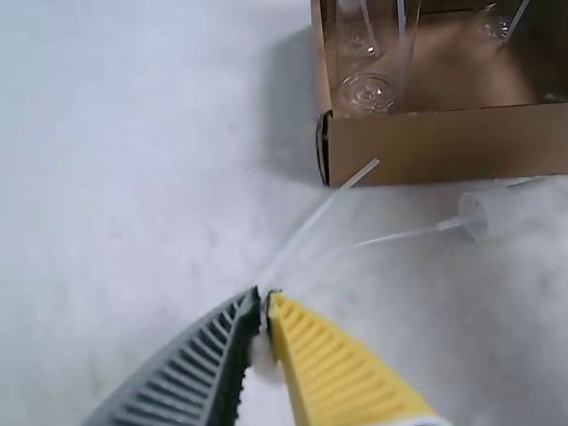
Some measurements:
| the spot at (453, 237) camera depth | 22 centimeters |
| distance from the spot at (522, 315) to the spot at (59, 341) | 22 centimeters |
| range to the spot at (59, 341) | 21 centimeters |
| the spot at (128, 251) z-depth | 24 centimeters |
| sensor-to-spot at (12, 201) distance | 25 centimeters |
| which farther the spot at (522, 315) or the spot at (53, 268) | the spot at (53, 268) |
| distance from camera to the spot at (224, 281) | 22 centimeters |
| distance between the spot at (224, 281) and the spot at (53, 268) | 9 centimeters |
